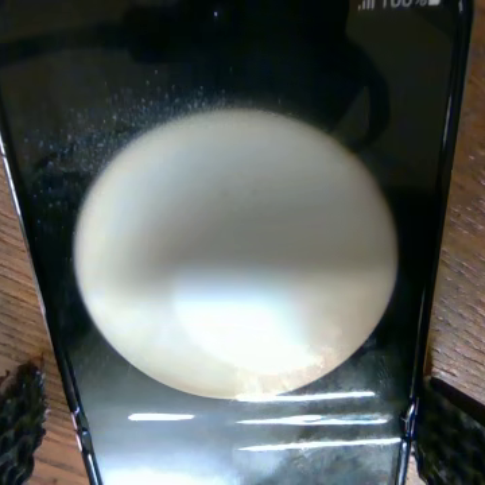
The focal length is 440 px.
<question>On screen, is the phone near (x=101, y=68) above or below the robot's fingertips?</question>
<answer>above</answer>
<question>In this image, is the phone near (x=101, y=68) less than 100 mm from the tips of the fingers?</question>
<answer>yes</answer>
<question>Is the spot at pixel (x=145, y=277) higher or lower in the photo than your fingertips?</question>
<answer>higher</answer>
